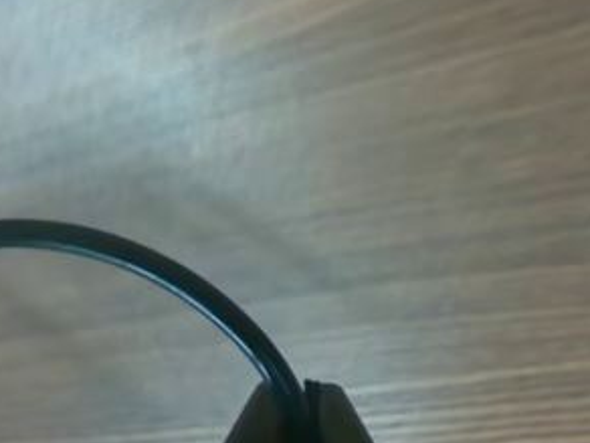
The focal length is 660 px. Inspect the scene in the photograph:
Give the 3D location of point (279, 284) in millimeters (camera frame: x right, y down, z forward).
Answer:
(-5, 21, 223)

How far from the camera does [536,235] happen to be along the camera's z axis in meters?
0.187

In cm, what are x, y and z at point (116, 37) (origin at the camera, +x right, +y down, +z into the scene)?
(-6.0, -6.2, 21.6)

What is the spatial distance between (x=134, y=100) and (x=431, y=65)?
101mm

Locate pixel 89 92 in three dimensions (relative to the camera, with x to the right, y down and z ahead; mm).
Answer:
(-71, -45, 227)

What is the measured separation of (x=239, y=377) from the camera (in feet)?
0.794

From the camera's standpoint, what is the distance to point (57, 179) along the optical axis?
0.801 ft

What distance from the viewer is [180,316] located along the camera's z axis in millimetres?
243

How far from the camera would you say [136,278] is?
245 millimetres

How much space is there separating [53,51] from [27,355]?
0.130 metres

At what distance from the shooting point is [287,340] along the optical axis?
0.752 ft

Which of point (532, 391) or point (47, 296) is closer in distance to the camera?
point (532, 391)

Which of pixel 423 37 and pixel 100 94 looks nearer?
pixel 423 37

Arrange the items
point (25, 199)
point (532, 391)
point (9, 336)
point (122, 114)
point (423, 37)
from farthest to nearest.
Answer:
point (9, 336)
point (25, 199)
point (122, 114)
point (532, 391)
point (423, 37)

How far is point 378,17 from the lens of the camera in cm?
18.3

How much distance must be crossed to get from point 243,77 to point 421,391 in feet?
0.380

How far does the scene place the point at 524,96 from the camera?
176 mm

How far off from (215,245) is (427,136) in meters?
0.083

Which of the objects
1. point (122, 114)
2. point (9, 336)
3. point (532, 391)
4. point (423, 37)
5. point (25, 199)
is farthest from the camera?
point (9, 336)

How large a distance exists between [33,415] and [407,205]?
19.5 centimetres

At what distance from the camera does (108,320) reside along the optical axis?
25.7 cm

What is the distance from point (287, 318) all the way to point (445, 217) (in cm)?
6.6

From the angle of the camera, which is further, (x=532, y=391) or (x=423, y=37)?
(x=532, y=391)
